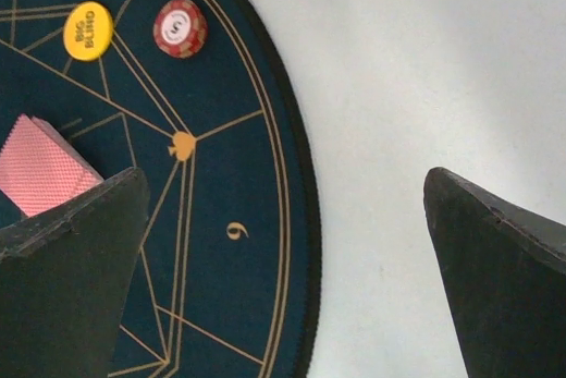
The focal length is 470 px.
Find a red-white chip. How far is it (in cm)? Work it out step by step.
Location: (181, 29)
Endpoints: (161, 49), (199, 10)
Apparent size = sqrt((199 - 161)^2 + (49 - 10)^2) = 54 px
Physical size: about 4.2 cm
Depth = focal length * physical size / apparent size = 470 * 4.2 / 54 = 36.6 cm
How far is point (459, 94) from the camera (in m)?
0.288
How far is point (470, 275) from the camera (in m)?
0.112
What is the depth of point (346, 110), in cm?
31.3
